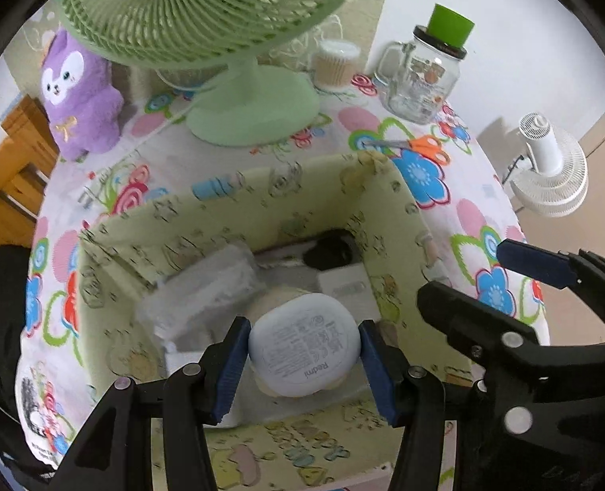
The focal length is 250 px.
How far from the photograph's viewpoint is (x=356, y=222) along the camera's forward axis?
0.584ft

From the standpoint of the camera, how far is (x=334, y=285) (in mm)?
169

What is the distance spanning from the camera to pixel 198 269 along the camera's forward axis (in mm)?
139

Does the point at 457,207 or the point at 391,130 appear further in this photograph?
the point at 391,130

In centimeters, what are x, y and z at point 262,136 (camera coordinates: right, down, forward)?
(-4.4, -12.3, 25.1)

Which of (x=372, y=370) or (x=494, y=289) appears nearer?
(x=372, y=370)

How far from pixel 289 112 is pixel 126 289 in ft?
0.812

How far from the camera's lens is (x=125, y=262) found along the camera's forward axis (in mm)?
134

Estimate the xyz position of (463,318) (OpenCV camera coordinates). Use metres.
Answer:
(0.055, 0.024, 0.068)

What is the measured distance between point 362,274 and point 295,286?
53mm

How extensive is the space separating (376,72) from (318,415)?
1.335 ft

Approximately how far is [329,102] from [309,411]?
0.353 meters

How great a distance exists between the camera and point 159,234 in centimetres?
12.3

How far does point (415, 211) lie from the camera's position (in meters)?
0.121

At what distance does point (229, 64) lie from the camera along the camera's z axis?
208 mm

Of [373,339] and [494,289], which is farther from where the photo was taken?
[494,289]

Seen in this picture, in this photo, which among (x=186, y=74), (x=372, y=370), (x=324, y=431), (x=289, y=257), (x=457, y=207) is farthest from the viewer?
(x=186, y=74)

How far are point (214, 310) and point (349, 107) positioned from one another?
301 mm

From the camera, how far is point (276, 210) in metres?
0.143

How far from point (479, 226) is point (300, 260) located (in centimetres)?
22.8

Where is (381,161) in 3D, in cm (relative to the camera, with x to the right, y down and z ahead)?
(4.5, -4.9, 13.0)

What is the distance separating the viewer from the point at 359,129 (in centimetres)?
27.8

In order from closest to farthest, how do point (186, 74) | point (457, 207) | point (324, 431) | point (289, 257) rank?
point (324, 431), point (289, 257), point (457, 207), point (186, 74)
